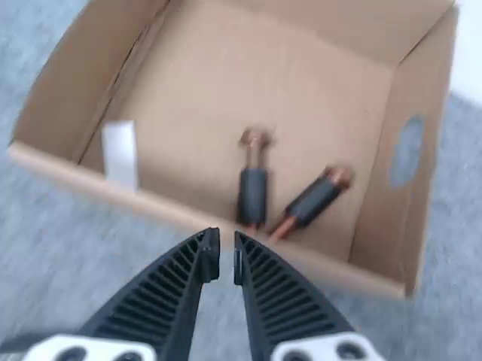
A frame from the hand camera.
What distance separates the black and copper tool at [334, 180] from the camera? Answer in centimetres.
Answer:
21.6 centimetres
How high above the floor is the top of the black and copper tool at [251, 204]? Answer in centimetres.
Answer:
1.7 centimetres
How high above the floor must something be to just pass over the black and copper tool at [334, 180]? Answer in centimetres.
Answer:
1.9 centimetres
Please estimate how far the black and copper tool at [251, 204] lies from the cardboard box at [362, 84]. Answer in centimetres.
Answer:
13.4 centimetres
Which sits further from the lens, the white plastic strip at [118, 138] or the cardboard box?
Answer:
the cardboard box
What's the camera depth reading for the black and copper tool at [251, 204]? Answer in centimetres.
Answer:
20.6 centimetres
